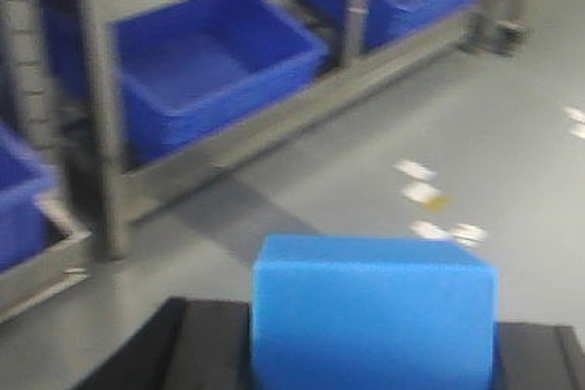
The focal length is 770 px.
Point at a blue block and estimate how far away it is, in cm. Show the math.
Position in the image: (373, 330)
Edge pixels: (254, 369), (491, 369)
Apparent size = 491 - 254 = 237 px
Actual size ≈ 3.3 cm
Depth = focal length × actual size / apparent size = 770 × 3.3 / 237 = 10.7 cm
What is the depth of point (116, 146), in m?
1.273
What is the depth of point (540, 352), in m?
0.107
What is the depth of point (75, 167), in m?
1.391
